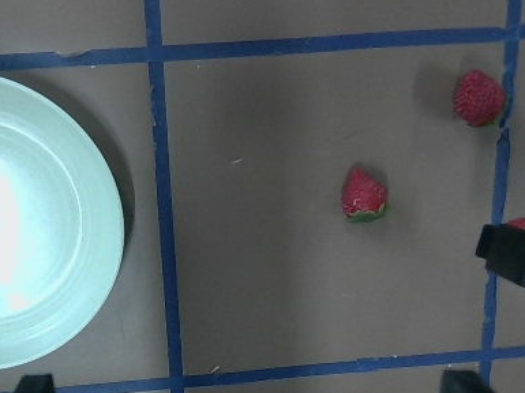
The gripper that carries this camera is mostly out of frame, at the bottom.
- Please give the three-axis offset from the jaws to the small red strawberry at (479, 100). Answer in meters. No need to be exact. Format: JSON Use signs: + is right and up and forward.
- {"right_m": 0.16, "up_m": 0.07, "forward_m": 0.28}
